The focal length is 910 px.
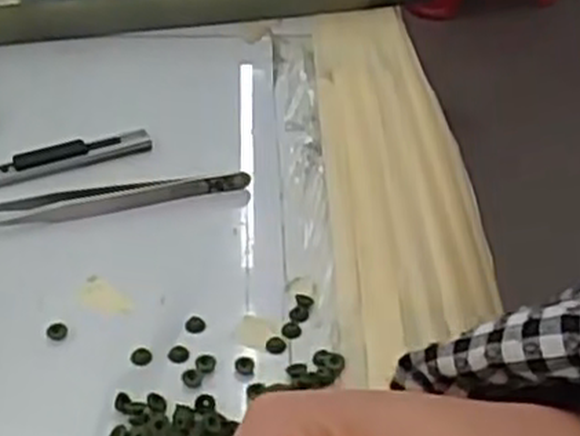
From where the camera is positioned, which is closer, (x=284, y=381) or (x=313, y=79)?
(x=284, y=381)

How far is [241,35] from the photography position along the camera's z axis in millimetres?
515

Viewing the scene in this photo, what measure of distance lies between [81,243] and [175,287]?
47 millimetres

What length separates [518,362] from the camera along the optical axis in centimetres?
21.7

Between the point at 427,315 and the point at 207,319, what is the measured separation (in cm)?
8.2

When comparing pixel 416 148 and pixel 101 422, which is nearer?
pixel 101 422

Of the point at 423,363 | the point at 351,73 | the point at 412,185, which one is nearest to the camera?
the point at 423,363

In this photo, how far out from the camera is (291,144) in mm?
430

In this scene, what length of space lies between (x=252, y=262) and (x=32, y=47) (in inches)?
8.22

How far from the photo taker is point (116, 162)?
41.0cm

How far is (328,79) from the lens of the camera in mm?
465

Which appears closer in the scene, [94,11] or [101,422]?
[101,422]

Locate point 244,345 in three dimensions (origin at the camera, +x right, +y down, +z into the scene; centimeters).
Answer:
(-1.6, 4.5, 33.0)

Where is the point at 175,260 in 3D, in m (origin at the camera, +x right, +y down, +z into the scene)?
(-0.045, 0.017, 0.363)

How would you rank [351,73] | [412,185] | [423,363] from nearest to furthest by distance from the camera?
1. [423,363]
2. [412,185]
3. [351,73]

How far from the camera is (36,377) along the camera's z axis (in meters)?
0.320

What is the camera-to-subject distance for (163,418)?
300mm

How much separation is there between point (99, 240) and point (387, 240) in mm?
117

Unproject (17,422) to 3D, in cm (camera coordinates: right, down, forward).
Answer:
(-8.9, 6.7, 30.3)

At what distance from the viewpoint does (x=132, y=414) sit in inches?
11.95

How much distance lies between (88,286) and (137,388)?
5.6cm

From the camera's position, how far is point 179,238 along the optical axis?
37.8 cm

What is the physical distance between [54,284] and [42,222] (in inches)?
1.46
